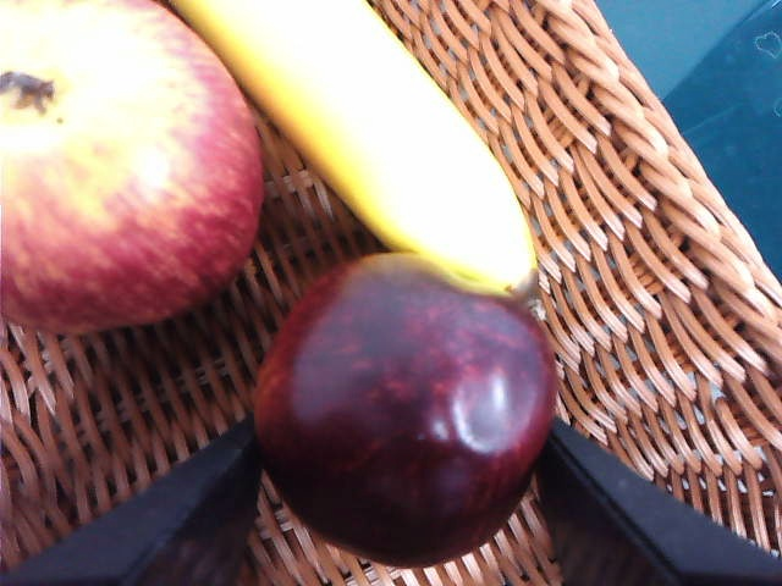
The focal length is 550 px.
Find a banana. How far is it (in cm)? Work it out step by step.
Position in the image: (368, 136)
Edge pixels: (318, 172), (429, 76)
Size in the image = √((429 − 318)² + (172 − 76)²) = 147 px
Physical size ≈ 3.7 cm
Depth = focal length × physical size / size in the image = 550 × 3.7 / 147 = 13.8 cm
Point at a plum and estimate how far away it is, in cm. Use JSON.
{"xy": [406, 407], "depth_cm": 8.8}
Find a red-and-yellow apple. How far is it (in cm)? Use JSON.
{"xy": [116, 160], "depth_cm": 9.7}
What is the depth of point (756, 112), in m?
0.203
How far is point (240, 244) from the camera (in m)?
0.122
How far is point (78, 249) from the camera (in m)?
0.097
